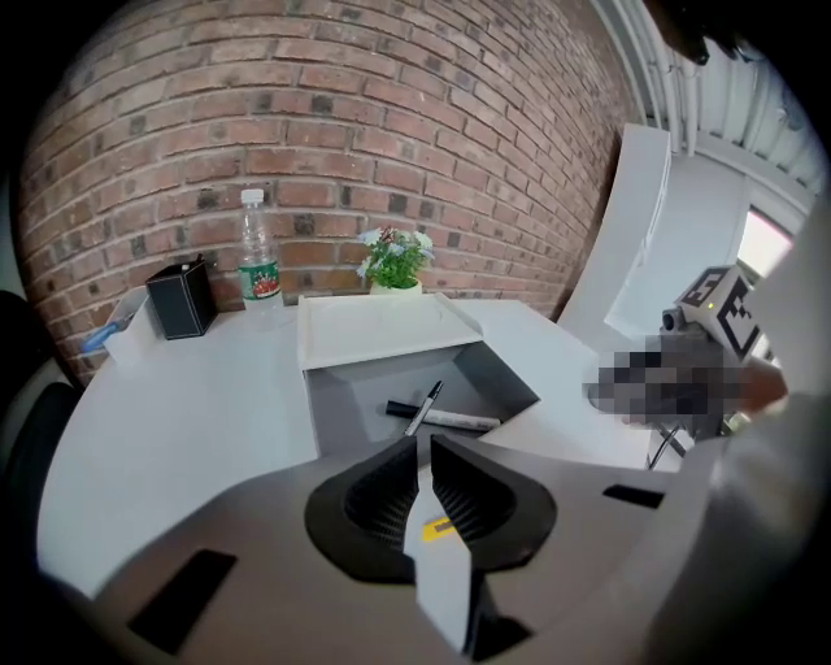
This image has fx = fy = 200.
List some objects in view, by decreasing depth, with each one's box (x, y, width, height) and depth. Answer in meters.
1. potted flower plant: [357, 227, 77, 68], 0.342 m
2. clear plastic bottle: [239, 190, 44, 120], 0.241 m
3. open gray box: [305, 342, 234, 114], 0.215 m

